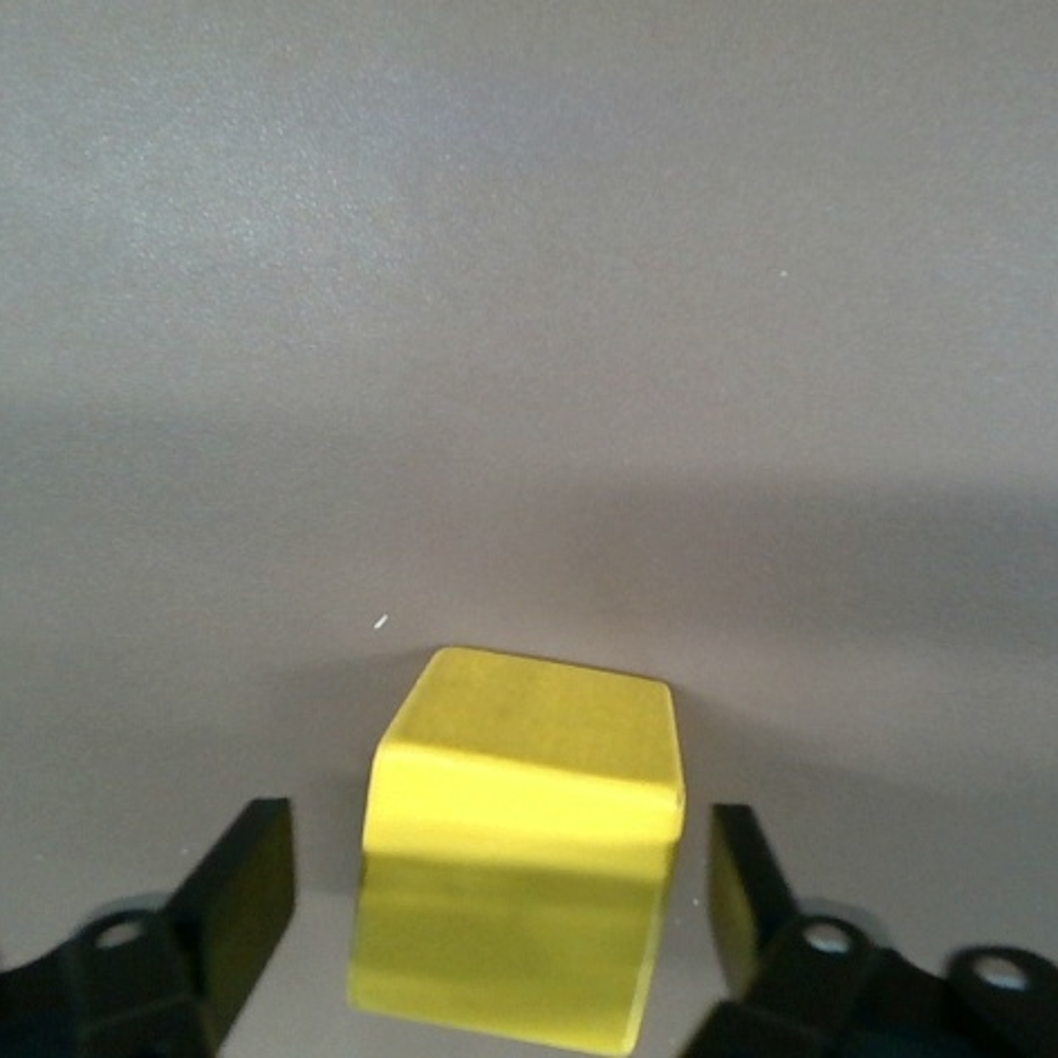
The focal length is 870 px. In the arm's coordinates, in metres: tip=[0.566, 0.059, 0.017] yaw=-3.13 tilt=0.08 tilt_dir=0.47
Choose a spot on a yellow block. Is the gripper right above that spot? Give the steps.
Yellow block: at (518, 868)
Going straight down, the gripper lands at: (508, 839)
Error right in the picture: about 0.005 m
Error up in the picture: about 0.011 m, ignoring height (the point only appears below the landing spot because of the viewpoint)
Picture right, in the arm's axes = (cos(yaw), sin(yaw)) = (cos(-3.13), sin(-3.13)) = (-1.000, -0.012)
Picture up, in the arm's axes = (-sin(yaw), cos(yaw)) = (0.012, -1.000)
Move = error right * picture right + error up * picture up = 0.005 * (-1.000, -0.012) + 0.011 * (0.012, -1.000) = (-0.005, -0.011) m
Goal = tip + move = (0.566, 0.059) + (-0.005, -0.011) = (0.561, 0.048) m
Distance to move = sqrt((-0.005)^2 + (-0.011)^2) = 0.012 m
Lined up (within 0.02 m)? 0.012 < 0.02, so yes
